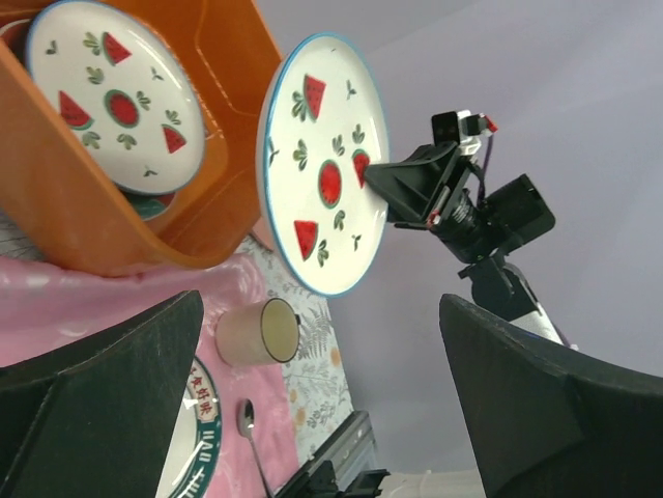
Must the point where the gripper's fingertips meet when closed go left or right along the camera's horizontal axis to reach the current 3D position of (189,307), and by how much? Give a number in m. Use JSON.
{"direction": "left", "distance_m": 0.044}

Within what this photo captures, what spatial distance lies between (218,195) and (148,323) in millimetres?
459

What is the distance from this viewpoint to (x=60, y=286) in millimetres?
353

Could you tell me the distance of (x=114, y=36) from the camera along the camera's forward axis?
16.85 inches

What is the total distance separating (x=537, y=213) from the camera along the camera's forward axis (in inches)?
17.30

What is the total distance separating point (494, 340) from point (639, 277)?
72.4 cm

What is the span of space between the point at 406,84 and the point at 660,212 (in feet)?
1.61

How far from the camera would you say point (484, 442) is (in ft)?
0.35

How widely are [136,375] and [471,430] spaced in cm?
9.4

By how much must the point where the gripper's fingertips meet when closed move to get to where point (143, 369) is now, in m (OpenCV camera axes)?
(-0.045, 0.012, -0.046)

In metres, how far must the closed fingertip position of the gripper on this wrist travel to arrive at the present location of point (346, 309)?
0.76

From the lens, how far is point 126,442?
0.10m

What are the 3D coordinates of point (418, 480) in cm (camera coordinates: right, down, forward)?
(13.0, 31.3, 55.3)

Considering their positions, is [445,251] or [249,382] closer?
[249,382]

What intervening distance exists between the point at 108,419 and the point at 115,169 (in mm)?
372

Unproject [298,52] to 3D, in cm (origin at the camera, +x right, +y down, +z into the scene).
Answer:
(-1.6, -13.0, 26.3)

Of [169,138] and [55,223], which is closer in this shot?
[55,223]

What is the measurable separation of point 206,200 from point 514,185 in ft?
1.25

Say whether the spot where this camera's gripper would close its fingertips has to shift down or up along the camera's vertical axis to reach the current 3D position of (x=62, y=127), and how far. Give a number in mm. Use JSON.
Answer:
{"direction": "up", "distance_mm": 99}

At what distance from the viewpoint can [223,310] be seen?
0.58m

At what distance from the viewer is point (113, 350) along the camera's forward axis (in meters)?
0.09

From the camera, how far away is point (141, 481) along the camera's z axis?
10.2 centimetres

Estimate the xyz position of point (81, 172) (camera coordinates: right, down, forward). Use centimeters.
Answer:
(-16.5, -5.5, 27.5)

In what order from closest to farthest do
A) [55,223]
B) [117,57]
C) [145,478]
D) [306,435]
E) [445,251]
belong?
[145,478]
[55,223]
[117,57]
[306,435]
[445,251]

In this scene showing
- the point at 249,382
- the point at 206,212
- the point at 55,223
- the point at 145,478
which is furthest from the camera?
the point at 249,382

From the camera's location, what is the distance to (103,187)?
27.6cm

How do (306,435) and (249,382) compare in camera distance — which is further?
(306,435)
